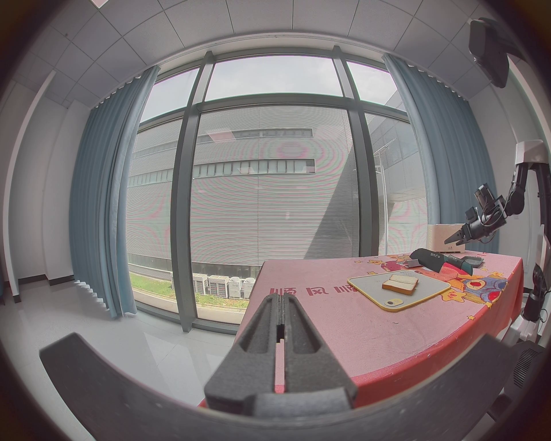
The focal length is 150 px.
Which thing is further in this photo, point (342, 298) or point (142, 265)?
point (142, 265)

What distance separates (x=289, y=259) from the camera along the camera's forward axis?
0.666m

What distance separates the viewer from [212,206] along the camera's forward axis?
3.749 ft

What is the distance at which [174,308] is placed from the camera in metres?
1.111

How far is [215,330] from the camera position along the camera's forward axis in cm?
99.2

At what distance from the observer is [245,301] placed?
3.663 feet

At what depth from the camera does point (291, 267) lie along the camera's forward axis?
21.99 inches

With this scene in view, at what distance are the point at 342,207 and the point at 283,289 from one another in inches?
37.16

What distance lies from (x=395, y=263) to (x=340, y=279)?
1.092ft

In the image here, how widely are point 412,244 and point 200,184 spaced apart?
192.4 centimetres

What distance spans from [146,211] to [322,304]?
62.54 inches

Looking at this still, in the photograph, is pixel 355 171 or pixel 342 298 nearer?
pixel 342 298

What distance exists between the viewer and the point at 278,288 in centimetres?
37.2

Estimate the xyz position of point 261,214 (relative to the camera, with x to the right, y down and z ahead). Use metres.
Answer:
(-0.097, -0.039, 1.125)

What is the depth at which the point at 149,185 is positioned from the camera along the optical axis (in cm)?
114.0

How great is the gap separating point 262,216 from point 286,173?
0.376 meters

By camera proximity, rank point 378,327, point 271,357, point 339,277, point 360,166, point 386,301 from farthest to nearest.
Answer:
point 360,166, point 339,277, point 386,301, point 378,327, point 271,357

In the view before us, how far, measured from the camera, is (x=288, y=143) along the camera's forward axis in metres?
1.126

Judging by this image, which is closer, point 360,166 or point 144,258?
point 360,166

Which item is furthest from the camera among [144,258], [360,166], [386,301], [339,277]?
[144,258]

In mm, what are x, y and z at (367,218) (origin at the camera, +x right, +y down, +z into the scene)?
(673, -14, 978)

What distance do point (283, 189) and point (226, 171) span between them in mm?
487

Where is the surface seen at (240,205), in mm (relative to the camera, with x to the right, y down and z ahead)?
(-267, -113, 1133)
